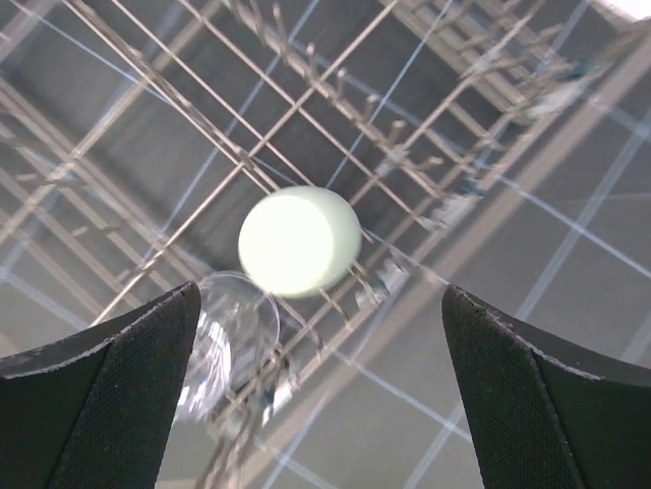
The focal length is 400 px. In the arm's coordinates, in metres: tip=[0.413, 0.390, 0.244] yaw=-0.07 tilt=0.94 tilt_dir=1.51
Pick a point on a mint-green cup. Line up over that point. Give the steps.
Mint-green cup: pixel (297, 239)
Spot straight below the gripper: (323, 285)
Offset right in the picture ≈ -0.014 m
Offset up in the picture ≈ 0.024 m
Picture right, in the arm's axes = (cos(yaw), sin(yaw)) = (cos(-0.07), sin(-0.07)) = (0.998, -0.070)
Picture up, in the arm's axes = (-sin(yaw), cos(yaw)) = (0.070, 0.998)
Move = offset right × picture right + offset up × picture up = -0.014 × (0.998, -0.070) + 0.024 × (0.070, 0.998) = (-0.012, 0.025) m
Goal = tip + move = (0.413, 0.390) + (-0.012, 0.025) = (0.401, 0.415) m
Length of the move = √((-0.012)² + 0.025²) = 0.028 m
Already lined up (within 0.02 m)? 0.028 ≥ 0.02, so no
